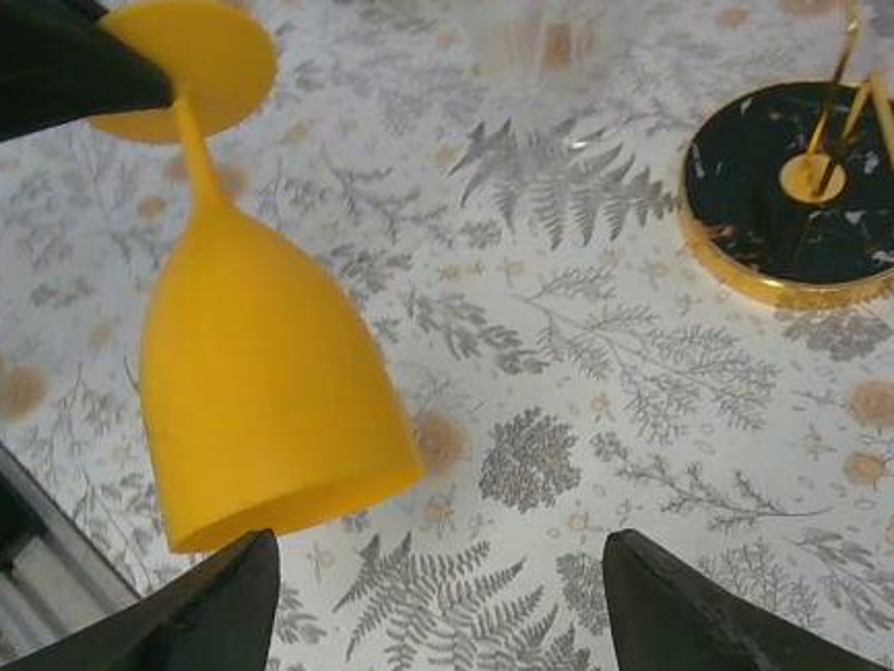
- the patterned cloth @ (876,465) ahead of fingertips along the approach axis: 18.4 centimeters
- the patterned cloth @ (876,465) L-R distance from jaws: right: 23.1 centimeters
